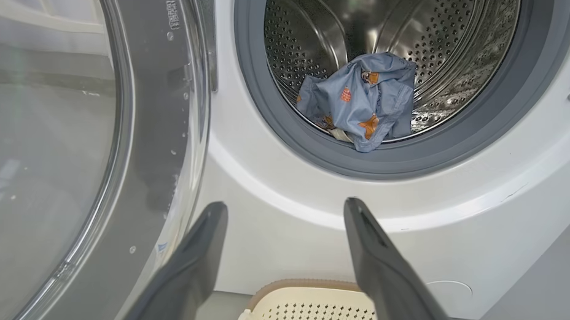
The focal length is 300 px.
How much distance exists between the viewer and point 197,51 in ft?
0.900

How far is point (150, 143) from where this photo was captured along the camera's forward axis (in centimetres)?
24.1

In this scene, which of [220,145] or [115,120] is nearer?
[115,120]

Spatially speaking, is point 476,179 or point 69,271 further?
point 476,179

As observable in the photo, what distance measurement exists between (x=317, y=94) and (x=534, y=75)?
24.3 centimetres

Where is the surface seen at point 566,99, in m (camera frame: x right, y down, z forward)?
(0.292, -0.063, 0.293)

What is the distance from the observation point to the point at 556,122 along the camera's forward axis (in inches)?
12.09

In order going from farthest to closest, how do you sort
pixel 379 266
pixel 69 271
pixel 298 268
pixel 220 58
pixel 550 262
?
1. pixel 550 262
2. pixel 298 268
3. pixel 220 58
4. pixel 69 271
5. pixel 379 266

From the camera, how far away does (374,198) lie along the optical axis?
15.43 inches

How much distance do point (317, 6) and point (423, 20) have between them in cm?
20.8

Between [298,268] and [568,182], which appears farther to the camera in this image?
[298,268]

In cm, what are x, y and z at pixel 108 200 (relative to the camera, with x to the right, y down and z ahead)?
(-12.3, 2.8, 21.2)

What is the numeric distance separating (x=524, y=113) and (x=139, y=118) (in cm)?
37.3

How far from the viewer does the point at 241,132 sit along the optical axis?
34.9 cm

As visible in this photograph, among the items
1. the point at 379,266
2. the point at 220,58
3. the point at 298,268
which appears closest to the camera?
the point at 379,266

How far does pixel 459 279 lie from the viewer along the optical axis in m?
0.445

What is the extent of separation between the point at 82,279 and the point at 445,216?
386 mm

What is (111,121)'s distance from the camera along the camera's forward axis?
7.90 inches

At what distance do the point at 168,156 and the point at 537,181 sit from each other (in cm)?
40.2

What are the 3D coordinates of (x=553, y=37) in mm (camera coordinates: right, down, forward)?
(249, -114, 261)

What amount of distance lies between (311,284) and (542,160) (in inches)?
12.80

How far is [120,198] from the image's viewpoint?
0.220 metres

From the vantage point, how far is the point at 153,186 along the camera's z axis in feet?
0.851
